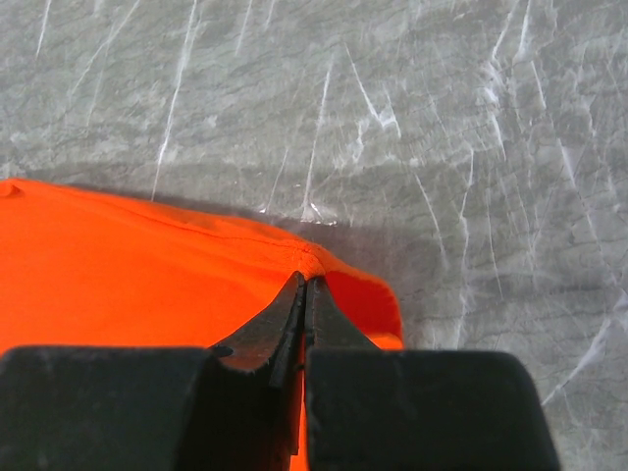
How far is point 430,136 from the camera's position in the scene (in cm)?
22.0

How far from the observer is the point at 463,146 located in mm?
214

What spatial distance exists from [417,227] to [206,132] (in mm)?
156

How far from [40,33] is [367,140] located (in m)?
0.30

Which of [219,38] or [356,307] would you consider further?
[219,38]

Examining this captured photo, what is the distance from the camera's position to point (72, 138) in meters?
0.30

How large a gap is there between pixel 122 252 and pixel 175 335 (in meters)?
0.08

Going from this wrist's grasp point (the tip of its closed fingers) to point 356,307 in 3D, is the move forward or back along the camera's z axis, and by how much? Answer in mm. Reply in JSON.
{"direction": "forward", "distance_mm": 69}

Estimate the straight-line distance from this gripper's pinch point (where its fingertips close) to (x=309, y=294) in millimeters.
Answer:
33

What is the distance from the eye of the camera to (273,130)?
250 mm

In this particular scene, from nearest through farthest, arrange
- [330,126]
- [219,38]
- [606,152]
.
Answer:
[606,152] < [330,126] < [219,38]

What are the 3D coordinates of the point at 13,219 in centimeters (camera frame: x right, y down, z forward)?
(-25.9, -1.2, 32.0)

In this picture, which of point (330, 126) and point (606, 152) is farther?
point (330, 126)

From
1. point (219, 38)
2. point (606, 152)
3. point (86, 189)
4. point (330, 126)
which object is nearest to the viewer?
point (606, 152)

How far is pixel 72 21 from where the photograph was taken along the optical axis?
1.006 feet

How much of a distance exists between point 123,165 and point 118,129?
0.093 feet

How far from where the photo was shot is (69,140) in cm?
30.6

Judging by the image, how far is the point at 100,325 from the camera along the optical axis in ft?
0.96

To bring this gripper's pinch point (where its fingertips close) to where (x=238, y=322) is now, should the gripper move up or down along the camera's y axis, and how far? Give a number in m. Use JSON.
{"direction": "down", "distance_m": 0.041}

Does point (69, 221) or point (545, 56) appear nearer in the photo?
point (545, 56)

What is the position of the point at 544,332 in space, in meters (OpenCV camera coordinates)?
(0.117, 0.052, 0.201)

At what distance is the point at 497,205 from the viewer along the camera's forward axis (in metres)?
0.21

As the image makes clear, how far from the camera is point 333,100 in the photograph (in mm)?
238

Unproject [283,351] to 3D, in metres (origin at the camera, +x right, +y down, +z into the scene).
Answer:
(-0.008, 0.024, 0.078)

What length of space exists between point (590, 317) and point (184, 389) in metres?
0.22

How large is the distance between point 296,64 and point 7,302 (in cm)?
30.6

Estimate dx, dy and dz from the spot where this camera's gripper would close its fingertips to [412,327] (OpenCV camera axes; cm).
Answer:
(5.8, 3.6, 7.3)
